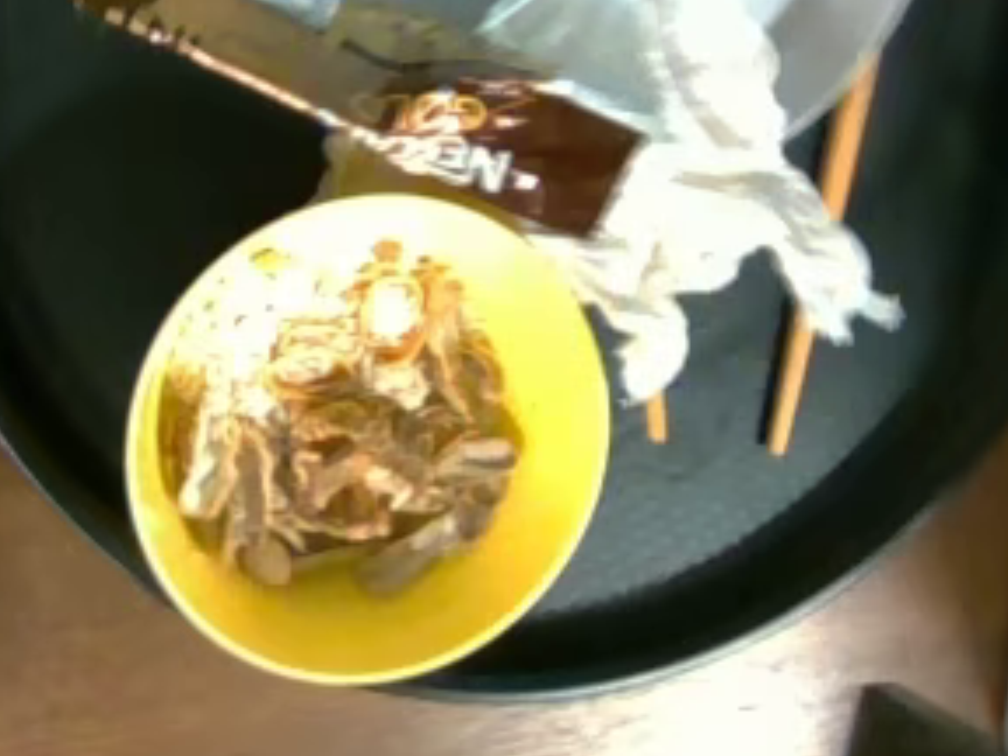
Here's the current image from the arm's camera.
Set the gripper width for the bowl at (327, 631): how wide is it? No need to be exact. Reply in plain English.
Roughly 12 centimeters.

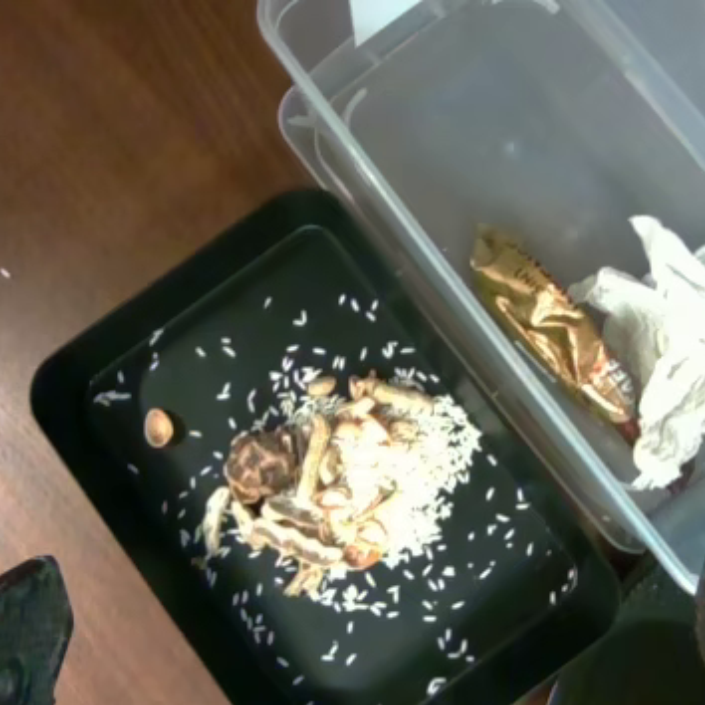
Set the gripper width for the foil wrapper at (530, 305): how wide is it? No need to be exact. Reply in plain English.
Roughly 3 centimeters.

